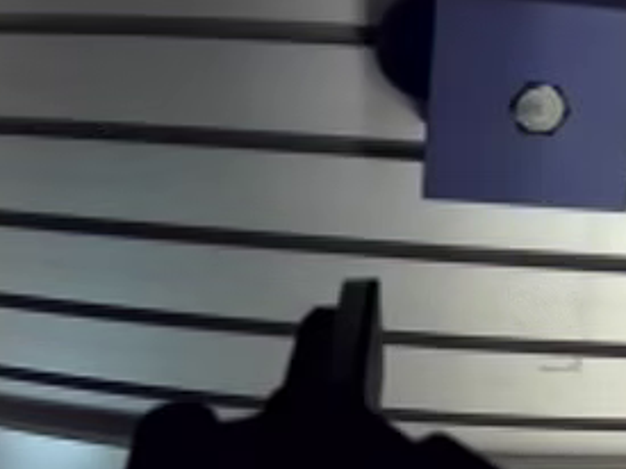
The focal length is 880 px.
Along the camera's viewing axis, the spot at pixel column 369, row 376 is 0.138m out.
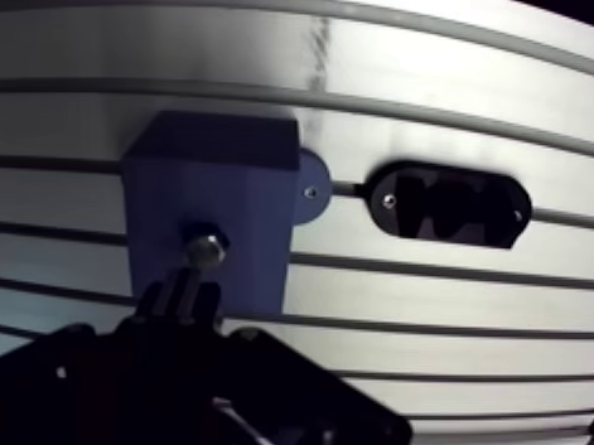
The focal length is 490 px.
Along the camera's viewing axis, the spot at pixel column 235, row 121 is 0.242m out.
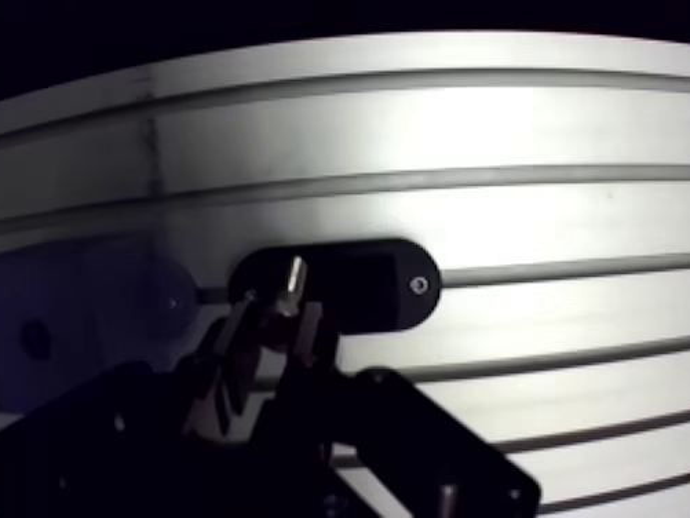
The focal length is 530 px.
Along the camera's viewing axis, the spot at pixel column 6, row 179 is 0.261m out.
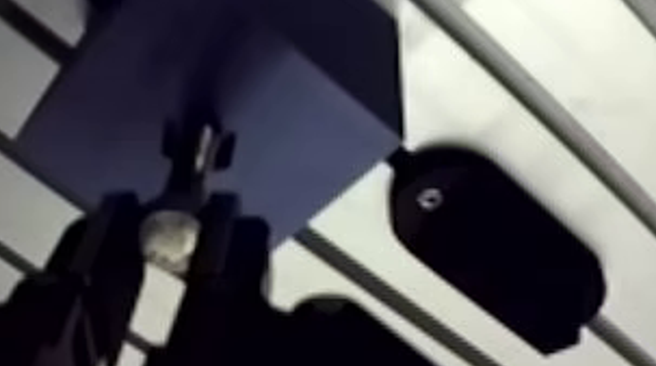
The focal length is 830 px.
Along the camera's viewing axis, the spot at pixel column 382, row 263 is 0.321m out.
